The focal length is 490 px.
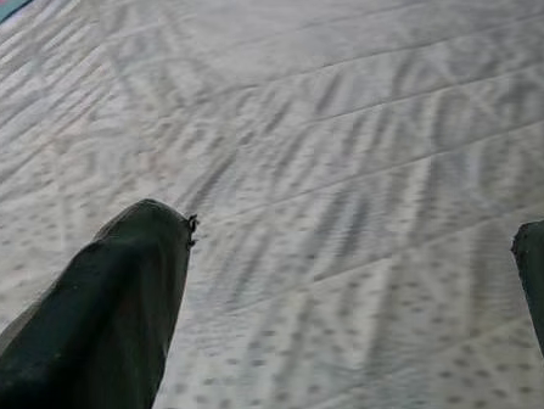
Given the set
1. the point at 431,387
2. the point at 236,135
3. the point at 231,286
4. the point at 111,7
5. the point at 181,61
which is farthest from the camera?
the point at 111,7

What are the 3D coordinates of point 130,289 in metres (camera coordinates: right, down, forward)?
(-0.020, 0.012, 0.071)

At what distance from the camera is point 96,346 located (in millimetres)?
62

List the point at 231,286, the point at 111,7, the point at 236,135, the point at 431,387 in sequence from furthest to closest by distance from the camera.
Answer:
the point at 111,7 → the point at 236,135 → the point at 231,286 → the point at 431,387

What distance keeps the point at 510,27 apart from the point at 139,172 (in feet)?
1.78

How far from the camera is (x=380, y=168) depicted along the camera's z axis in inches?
20.76

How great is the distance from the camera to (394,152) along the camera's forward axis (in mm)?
540

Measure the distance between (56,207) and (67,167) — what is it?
0.192ft

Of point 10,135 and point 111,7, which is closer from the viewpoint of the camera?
point 10,135

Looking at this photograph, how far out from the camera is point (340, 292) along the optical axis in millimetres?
438

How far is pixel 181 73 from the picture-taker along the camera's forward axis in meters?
0.67

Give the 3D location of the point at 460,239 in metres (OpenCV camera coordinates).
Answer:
(0.181, 0.034, 0.462)

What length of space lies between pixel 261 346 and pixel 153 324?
34.5 cm

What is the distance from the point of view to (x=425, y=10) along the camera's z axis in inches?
28.36

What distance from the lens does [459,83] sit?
0.61m

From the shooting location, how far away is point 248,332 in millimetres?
421

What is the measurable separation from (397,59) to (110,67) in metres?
0.39

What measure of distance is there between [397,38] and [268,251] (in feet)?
1.27

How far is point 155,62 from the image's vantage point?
0.69 m

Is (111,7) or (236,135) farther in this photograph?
(111,7)

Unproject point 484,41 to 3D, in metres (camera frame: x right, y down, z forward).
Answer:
(0.292, -0.223, 0.660)

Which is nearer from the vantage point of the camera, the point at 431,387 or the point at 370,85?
the point at 431,387

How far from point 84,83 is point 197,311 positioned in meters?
0.39
